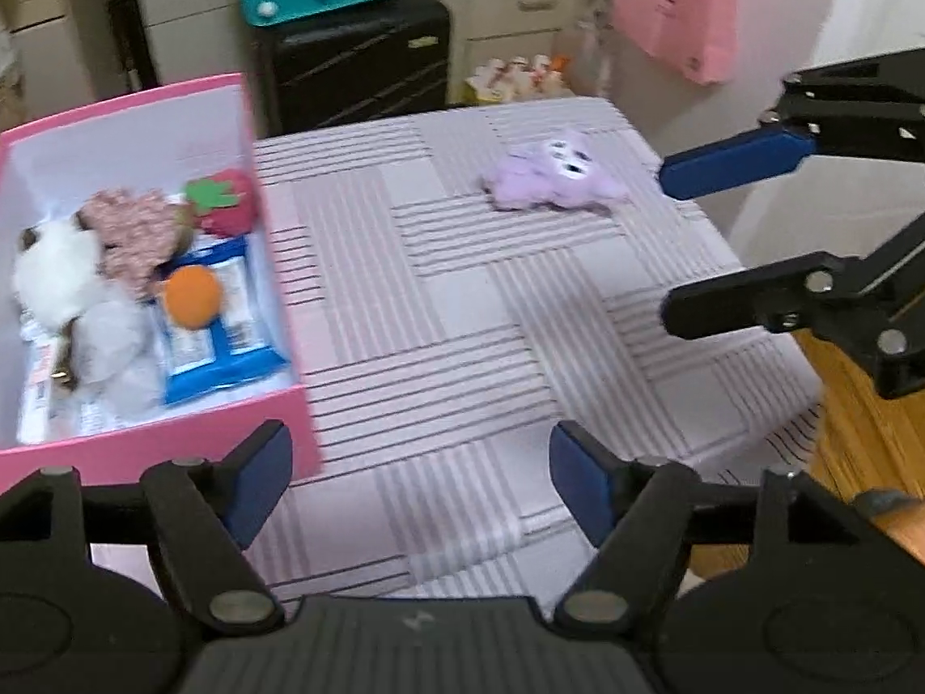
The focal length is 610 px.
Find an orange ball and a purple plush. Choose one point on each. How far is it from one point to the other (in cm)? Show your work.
Orange ball: at (194, 297), depth ≈ 37.7 cm
Purple plush: at (558, 172), depth ≈ 48.9 cm
Difference across the image ≈ 28.3 cm
Depth difference = 48.9 - 37.7 = 11.2 cm
Straight-line distance = √(difference across the image² + depth difference²) = √(28.3² + 11.2²) = 30.4 cm
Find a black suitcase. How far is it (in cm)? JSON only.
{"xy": [369, 59], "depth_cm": 102.4}
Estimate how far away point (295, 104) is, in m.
1.04
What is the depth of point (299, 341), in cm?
41.8
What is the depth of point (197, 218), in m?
0.46
